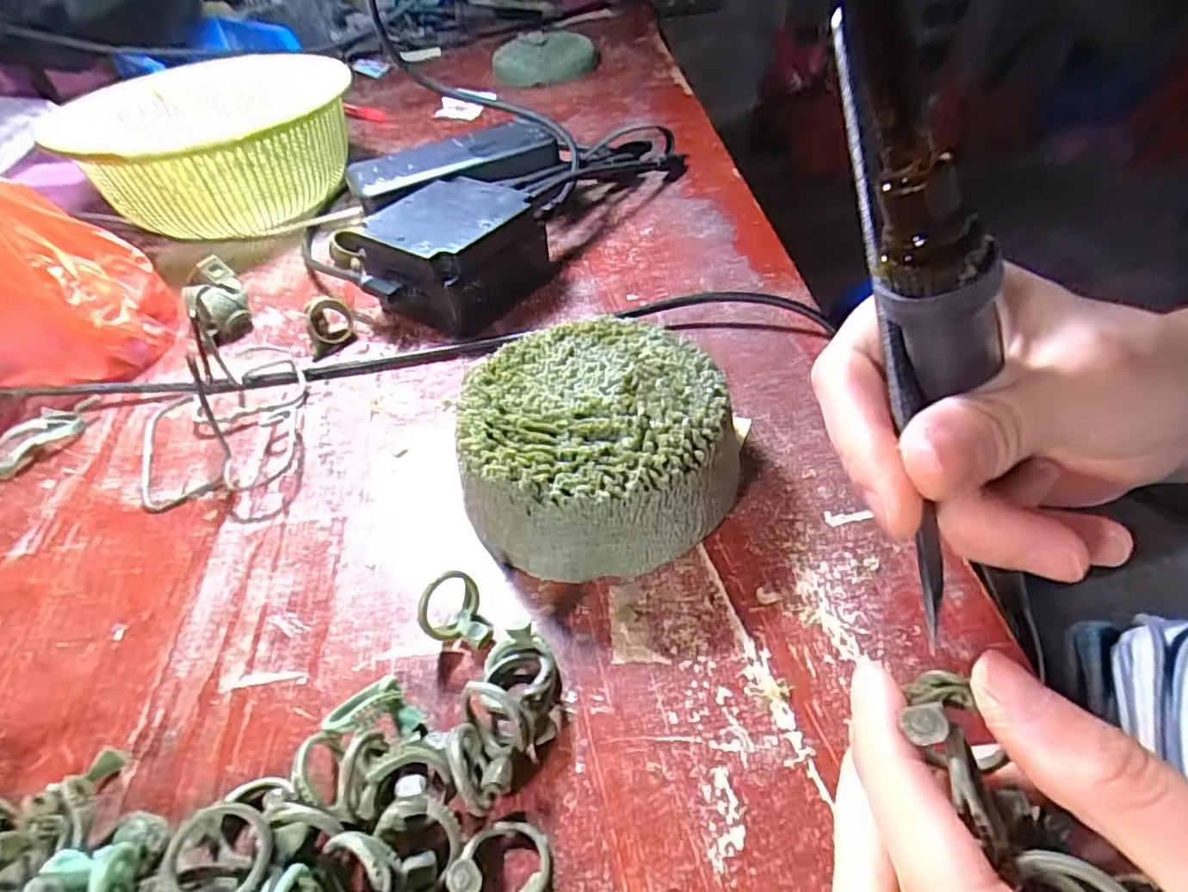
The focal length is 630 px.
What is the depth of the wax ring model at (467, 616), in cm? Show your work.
Opposite edges: (451, 570), (451, 644)
True size ≈ 2.5 cm
Size in pixels = 644 − 570 = 74 px
Depth = focal length × true size ÷ size in pixels = 630 × 2.5 ÷ 74 = 21.3 cm
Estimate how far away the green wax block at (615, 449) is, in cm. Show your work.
Opposite edges: (454, 449), (740, 449)
True size ≈ 11.1 cm
Size in pixels = 740 − 454 = 286 px
Depth = focal length × true size ÷ size in pixels = 630 × 11.1 ÷ 286 = 24.5 cm
